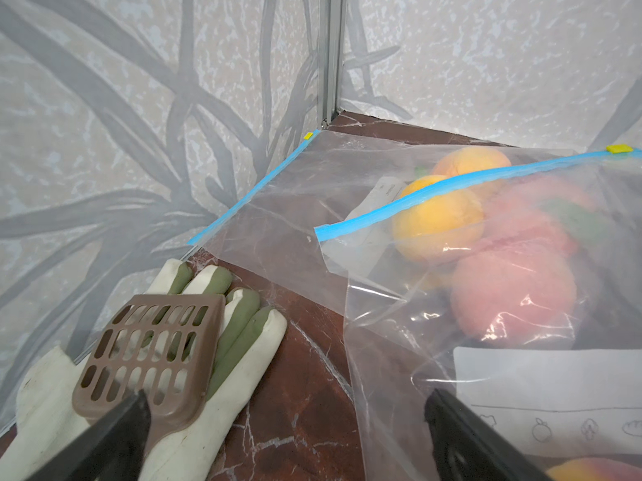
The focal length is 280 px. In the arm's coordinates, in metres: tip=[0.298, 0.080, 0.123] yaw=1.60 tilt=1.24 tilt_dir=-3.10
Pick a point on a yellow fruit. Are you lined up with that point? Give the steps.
Yellow fruit: pixel (437, 228)
Going straight down, the gripper lands at: (295, 464)
Gap right in the picture: about 0.119 m
Gap up in the picture: about 0.137 m
Picture right, in the arm's axes = (cos(yaw), sin(yaw)) = (cos(1.60), sin(1.60)) = (-0.029, 1.000)
Picture up, in the arm's axes = (-sin(yaw), cos(yaw)) = (-1.000, -0.029)
Move = gap right * picture right + gap up * picture up = 0.119 * (-0.029, 1.000) + 0.137 * (-1.000, -0.029) = (-0.140, 0.115) m
New position = tip + move = (0.298, 0.080) + (-0.140, 0.115) = (0.158, 0.195) m
Distance to move = sqrt((-0.140)^2 + 0.115^2) = 0.181 m
Lined up (within 0.02 m)? 0.181 >= 0.02, so no
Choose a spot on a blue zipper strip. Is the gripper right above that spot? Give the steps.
Blue zipper strip: pixel (221, 220)
Going straight down, the gripper lands at: (295, 464)
Gap right in the picture: about -0.082 m
Gap up in the picture: about 0.225 m
Picture right, in the arm's axes = (cos(yaw), sin(yaw)) = (cos(1.60), sin(1.60)) = (-0.029, 1.000)
Picture up, in the arm's axes = (-sin(yaw), cos(yaw)) = (-1.000, -0.029)
Move = gap right * picture right + gap up * picture up = -0.082 * (-0.029, 1.000) + 0.225 * (-1.000, -0.029) = (-0.223, -0.089) m
New position = tip + move = (0.298, 0.080) + (-0.223, -0.089) = (0.075, -0.009) m
Distance to move = sqrt((-0.223)^2 + (-0.089)^2) = 0.240 m
Lined up (within 0.02 m)? 0.240 >= 0.02, so no
